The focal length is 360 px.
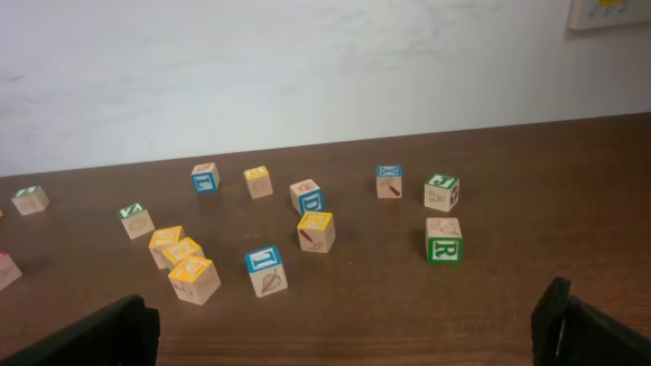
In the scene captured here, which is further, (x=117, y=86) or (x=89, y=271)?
(x=117, y=86)

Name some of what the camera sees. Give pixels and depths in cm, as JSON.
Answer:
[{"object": "blue block", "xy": [268, 263], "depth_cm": 32.6}]

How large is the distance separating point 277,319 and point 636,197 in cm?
40.7

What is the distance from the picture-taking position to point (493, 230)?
37.5cm

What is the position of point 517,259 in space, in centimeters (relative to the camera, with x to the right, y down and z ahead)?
(17.8, 7.1, 33.6)

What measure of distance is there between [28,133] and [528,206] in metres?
0.801

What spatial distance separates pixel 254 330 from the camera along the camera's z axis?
11.89 inches

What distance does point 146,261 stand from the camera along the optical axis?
15.88 inches

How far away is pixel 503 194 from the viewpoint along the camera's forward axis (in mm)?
431

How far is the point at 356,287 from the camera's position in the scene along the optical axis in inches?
13.01

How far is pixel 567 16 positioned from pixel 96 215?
736 millimetres

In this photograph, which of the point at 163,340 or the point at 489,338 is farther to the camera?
the point at 163,340

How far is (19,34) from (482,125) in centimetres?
75.2

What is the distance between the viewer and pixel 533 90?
1.901 feet

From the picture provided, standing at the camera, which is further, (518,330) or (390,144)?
(390,144)

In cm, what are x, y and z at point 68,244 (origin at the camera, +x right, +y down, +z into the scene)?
(-32.2, 7.7, 45.3)

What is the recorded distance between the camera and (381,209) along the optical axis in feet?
1.421

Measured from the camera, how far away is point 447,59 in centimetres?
56.0
